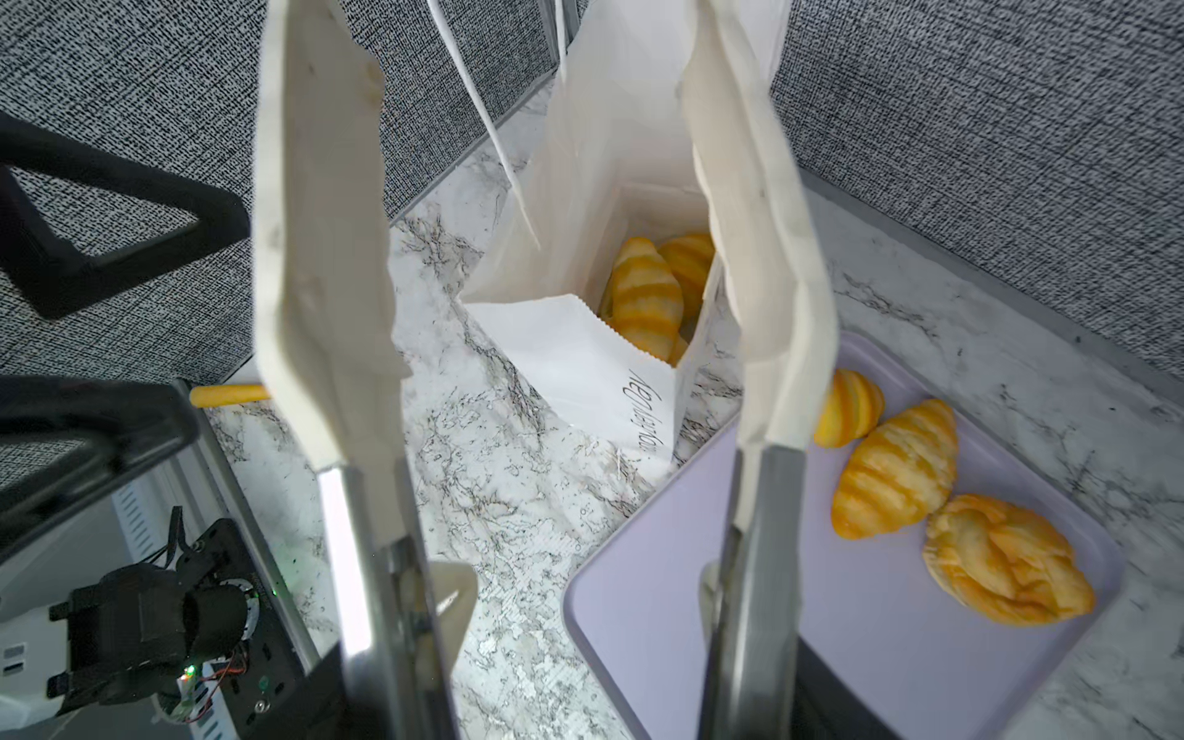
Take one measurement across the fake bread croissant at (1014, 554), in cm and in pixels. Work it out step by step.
Physical size ≈ 7.8 cm
Edge pixels: (989, 618), (1032, 512)
Size in pixels = √((1032 - 989)² + (618 - 512)²) = 114 px
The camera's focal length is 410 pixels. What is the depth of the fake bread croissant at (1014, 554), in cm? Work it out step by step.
Depth = focal length · physical size / size in pixels = 410 · 7.8 / 114 = 28.1 cm
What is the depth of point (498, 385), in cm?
47.2
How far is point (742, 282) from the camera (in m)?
0.08
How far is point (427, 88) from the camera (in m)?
0.58
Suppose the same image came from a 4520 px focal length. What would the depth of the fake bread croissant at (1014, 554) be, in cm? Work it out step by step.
Depth = focal length · physical size / size in pixels = 4520 · 7.8 / 114 = 309.3 cm
